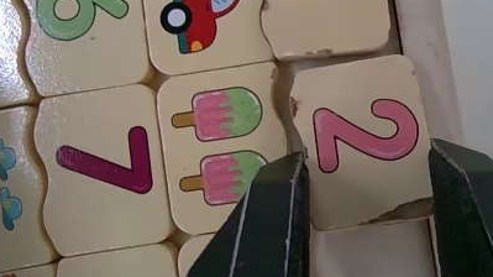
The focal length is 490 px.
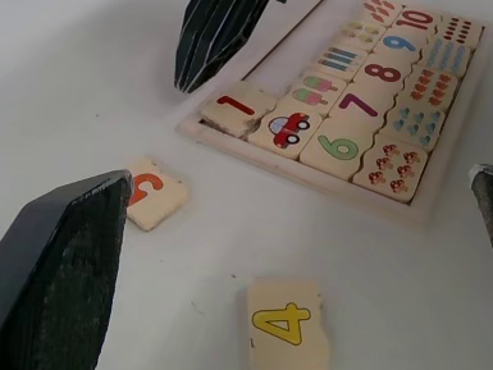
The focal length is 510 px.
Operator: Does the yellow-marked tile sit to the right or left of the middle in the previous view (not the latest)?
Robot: Left
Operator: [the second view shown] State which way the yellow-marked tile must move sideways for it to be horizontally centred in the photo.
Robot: Left
